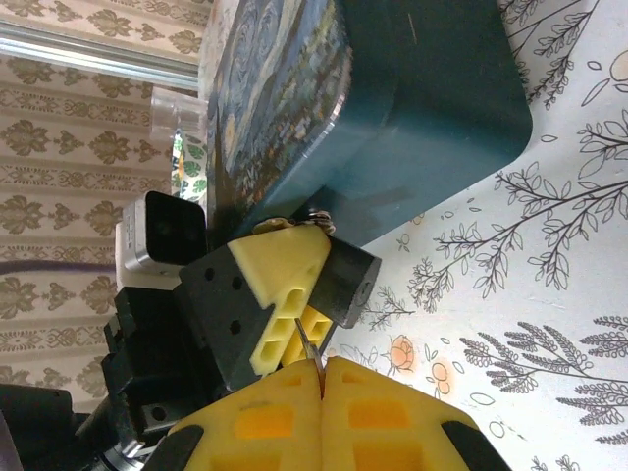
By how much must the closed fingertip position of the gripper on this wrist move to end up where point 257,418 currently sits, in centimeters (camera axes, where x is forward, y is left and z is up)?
(-2.2, 1.2, 0.1)

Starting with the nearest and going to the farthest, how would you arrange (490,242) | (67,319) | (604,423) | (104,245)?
1. (604,423)
2. (490,242)
3. (67,319)
4. (104,245)

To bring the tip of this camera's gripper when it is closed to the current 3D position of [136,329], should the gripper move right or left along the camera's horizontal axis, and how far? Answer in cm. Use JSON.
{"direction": "left", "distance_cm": 7.3}

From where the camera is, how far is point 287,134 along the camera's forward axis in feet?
0.409

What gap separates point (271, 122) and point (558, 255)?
10.9cm

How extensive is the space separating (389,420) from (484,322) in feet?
0.310

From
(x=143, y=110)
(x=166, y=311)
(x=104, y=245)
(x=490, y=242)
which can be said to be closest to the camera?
(x=490, y=242)

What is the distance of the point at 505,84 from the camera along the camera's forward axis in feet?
0.422

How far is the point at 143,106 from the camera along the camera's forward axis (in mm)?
790

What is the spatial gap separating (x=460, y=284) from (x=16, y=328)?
2.414 ft

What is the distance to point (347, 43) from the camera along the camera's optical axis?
0.309 ft

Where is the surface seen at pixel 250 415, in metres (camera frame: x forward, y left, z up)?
(0.071, 0.012, -0.034)

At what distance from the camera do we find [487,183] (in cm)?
15.1

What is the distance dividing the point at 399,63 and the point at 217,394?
13.1 cm

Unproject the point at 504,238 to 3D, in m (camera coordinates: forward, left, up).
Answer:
(0.144, -0.071, -0.002)

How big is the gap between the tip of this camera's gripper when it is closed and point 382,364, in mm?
124

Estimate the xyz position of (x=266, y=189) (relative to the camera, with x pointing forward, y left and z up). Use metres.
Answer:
(0.137, 0.018, 0.016)

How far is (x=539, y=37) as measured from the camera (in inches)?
5.25

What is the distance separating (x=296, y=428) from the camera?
64mm

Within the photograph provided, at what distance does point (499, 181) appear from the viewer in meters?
0.146

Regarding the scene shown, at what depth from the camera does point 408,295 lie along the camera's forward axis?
19.1cm

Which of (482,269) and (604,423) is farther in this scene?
(482,269)

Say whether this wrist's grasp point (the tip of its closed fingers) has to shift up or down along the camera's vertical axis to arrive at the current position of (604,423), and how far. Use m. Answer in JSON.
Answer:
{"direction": "down", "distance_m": 0.020}

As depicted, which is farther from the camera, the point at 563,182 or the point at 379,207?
the point at 379,207

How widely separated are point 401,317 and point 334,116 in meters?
0.128

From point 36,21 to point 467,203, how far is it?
2.792ft

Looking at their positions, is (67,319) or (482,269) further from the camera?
(67,319)
